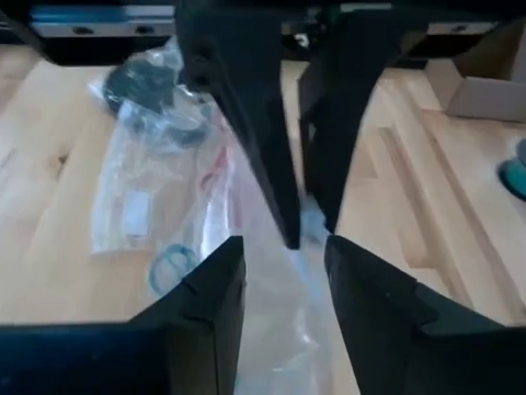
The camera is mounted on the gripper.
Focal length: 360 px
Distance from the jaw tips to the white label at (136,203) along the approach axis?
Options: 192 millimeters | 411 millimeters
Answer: 192 millimeters
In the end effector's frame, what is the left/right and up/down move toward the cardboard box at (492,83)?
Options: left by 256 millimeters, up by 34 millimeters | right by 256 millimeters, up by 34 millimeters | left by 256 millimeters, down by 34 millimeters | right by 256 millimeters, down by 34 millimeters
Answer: right by 256 millimeters, up by 34 millimeters
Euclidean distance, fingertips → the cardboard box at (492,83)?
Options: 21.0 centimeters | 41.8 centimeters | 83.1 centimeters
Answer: 41.8 centimeters
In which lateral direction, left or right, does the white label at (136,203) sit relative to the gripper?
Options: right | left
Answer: left
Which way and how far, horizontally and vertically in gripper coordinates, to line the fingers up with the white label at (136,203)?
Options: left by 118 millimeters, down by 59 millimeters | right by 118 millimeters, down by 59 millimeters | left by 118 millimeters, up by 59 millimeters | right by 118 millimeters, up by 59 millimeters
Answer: left by 118 millimeters, down by 59 millimeters
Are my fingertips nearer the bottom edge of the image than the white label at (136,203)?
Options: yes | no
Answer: yes
